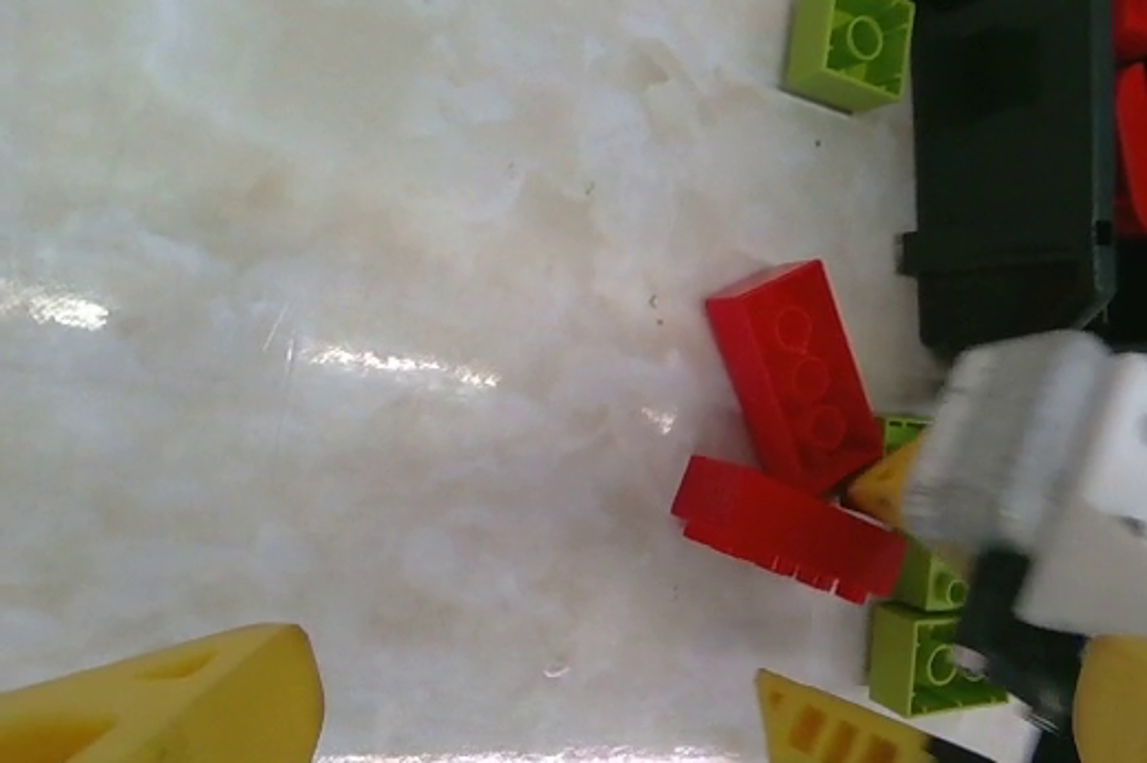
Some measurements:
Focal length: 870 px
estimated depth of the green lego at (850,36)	26.2 cm.
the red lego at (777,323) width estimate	3.7 cm.
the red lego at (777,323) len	6.7 cm.
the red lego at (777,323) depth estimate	25.0 cm.
